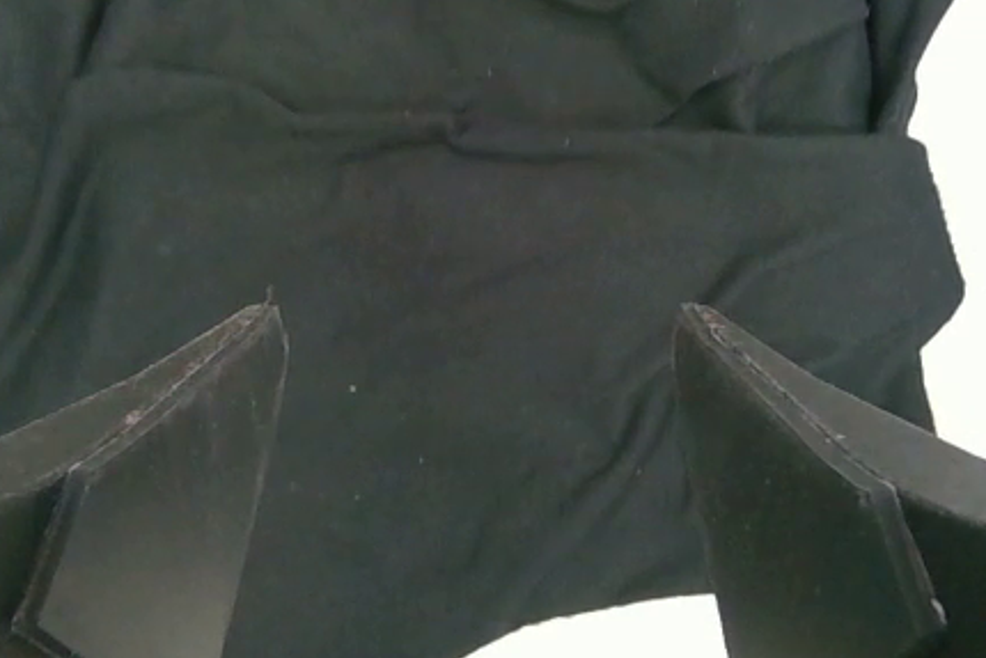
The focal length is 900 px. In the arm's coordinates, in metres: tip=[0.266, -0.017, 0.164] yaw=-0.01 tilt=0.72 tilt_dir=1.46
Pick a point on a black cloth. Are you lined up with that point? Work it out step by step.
Black cloth: at (475, 85)
Going straight down, the gripper lands at: (445, 201)
Error right in the image ≈ 0.010 m
Error up in the image ≈ 0.036 m
Image right, in the arm's axes = (cos(yaw), sin(yaw)) = (cos(-0.01), sin(-0.01)) = (1.000, -0.010)
Image up, in the arm's axes = (-sin(yaw), cos(yaw)) = (0.010, 1.000)
Move = error right × image right + error up × image up = 0.010 × (1.000, -0.010) + 0.036 × (0.010, 1.000) = (0.010, 0.036) m
Goal = tip + move = (0.266, -0.017) + (0.010, 0.036) = (0.276, 0.019) m
Length of the move = √(0.010² + 0.036²) = 0.037 m
Lined up (within 0.02 m)? 0.037 ≥ 0.02, so no
